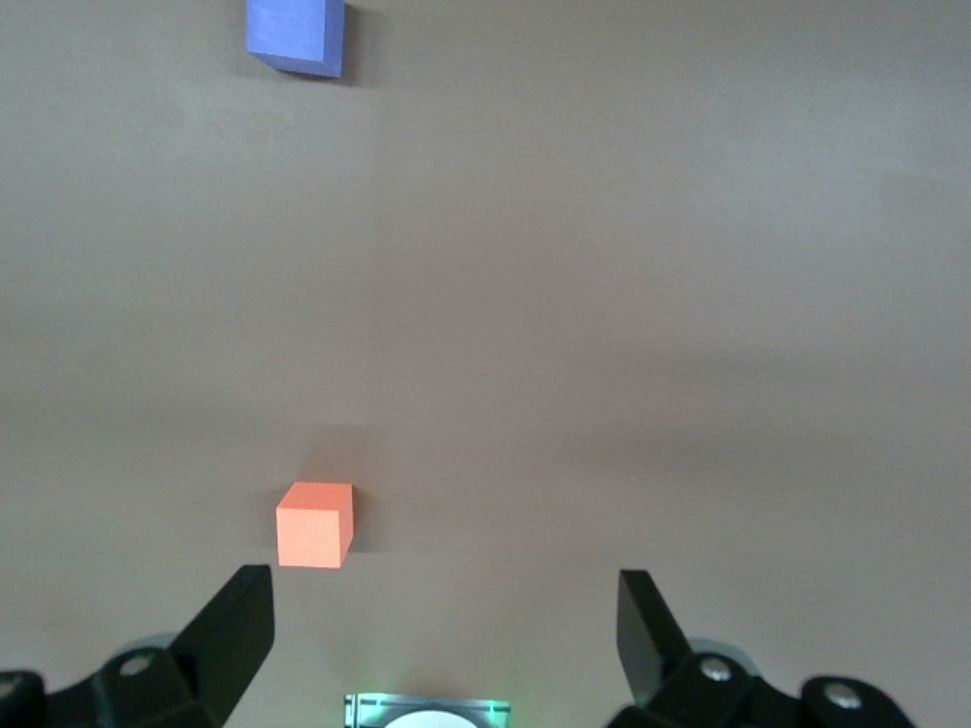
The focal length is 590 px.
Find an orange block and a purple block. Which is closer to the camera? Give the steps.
Orange block: at (314, 525), depth: about 56.0 cm
Purple block: at (296, 34), depth: about 44.8 cm
Comparison: 44.8 < 56.0
Closer: purple block
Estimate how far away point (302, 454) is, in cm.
60.1
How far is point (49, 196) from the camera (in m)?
0.53
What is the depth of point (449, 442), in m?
0.60
